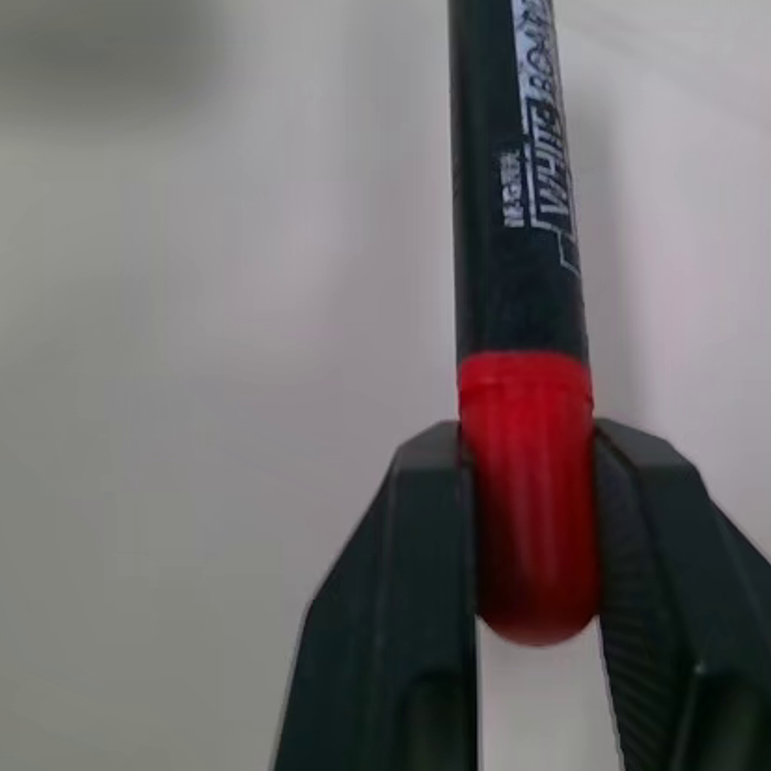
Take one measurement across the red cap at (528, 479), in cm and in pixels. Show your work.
Real size ~ 3.4 cm
Opposite edges: (522, 352), (538, 644)
Size in pixels = sqrt((538 - 522)**2 + (644 - 352)**2) = 292 px
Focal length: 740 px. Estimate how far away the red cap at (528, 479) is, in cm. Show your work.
Depth = focal length * real size / size in pixels = 740 * 3.4 / 292 = 8.6 cm
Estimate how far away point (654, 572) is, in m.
0.066
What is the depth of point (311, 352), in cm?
14.1
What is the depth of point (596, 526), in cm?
8.6
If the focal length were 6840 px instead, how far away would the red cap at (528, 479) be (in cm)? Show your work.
Depth = focal length * real size / size in pixels = 6840 * 3.4 / 292 = 79.6 cm
